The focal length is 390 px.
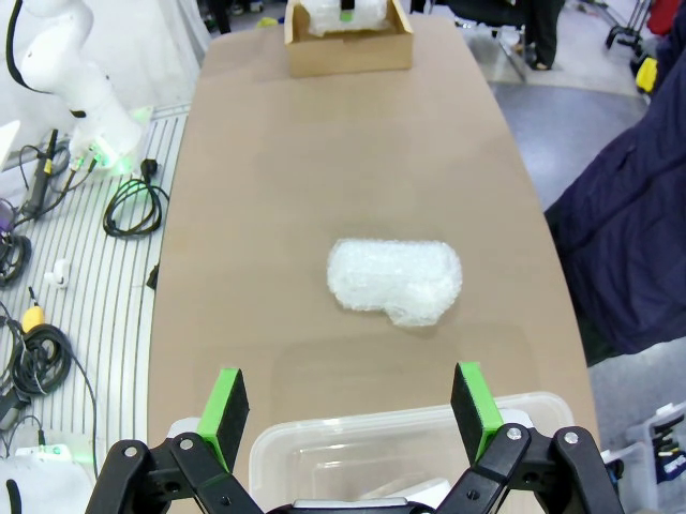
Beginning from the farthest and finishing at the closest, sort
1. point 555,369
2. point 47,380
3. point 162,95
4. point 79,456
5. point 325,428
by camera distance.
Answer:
1. point 162,95
2. point 47,380
3. point 79,456
4. point 555,369
5. point 325,428

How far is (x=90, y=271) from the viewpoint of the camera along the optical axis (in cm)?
70.8

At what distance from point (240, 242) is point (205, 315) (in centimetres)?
11.9

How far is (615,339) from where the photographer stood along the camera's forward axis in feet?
1.93

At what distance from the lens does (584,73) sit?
2074 millimetres

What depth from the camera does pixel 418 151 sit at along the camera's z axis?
61.8cm

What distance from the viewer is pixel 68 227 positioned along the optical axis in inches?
30.06

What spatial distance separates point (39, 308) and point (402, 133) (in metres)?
0.82

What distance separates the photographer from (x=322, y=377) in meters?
0.47

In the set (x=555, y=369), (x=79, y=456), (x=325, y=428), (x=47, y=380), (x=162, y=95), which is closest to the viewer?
(x=325, y=428)

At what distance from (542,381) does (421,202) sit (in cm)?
31.0

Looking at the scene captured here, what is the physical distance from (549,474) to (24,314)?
3.206 feet

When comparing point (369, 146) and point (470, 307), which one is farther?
point (369, 146)

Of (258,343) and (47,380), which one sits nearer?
(258,343)

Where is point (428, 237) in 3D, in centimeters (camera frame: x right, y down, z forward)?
(12.1, -4.0, 54.8)

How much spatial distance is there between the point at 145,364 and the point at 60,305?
274 millimetres

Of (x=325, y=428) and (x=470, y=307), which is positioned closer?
(x=325, y=428)

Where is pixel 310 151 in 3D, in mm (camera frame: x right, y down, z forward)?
(-55, -188, 629)

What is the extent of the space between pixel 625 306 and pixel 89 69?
3.749ft

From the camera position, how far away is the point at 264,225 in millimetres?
571

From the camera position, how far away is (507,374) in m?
0.46

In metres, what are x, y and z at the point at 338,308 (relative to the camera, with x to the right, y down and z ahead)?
(-0.007, 0.057, 0.508)

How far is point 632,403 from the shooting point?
1194 mm
